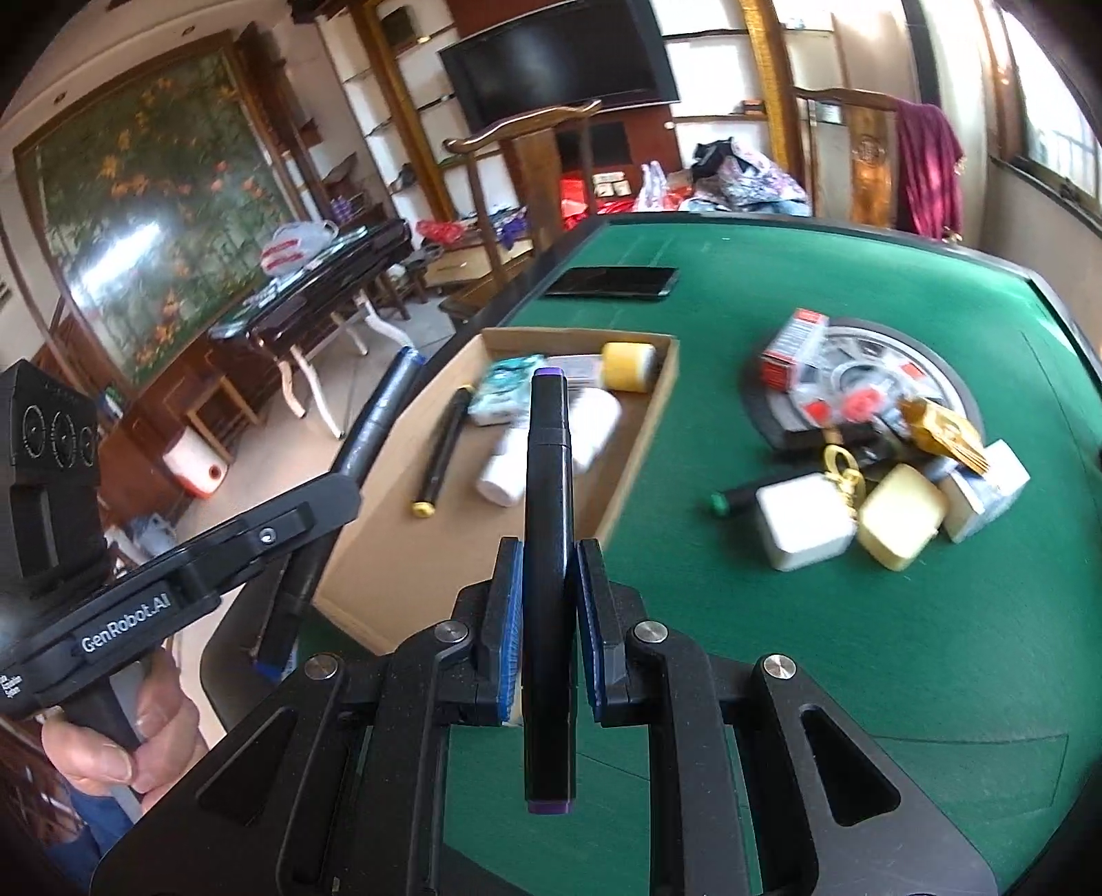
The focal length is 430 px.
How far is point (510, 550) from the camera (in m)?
0.109
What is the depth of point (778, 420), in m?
0.283
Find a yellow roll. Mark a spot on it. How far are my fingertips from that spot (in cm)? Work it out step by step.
Where the fingertips would meet: at (548, 568), depth ≈ 12.9 cm
Yellow roll: at (627, 366), depth ≈ 32.0 cm
Forward = object depth - fingertip depth = 32.0 - 12.9 = 19.1 cm
Right of the fingertips ≈ 6.2 cm
Down from the fingertips ≈ -10.2 cm
Distance = sqrt(forward^2 + right^2 + down^2) = sqrt(19.1^2 + 6.2^2 + (-10.2)^2) = 22.5 cm
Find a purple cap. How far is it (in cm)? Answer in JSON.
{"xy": [548, 524], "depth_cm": 12.1}
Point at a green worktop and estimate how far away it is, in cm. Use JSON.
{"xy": [861, 655], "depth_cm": 15.9}
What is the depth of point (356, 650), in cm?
25.0
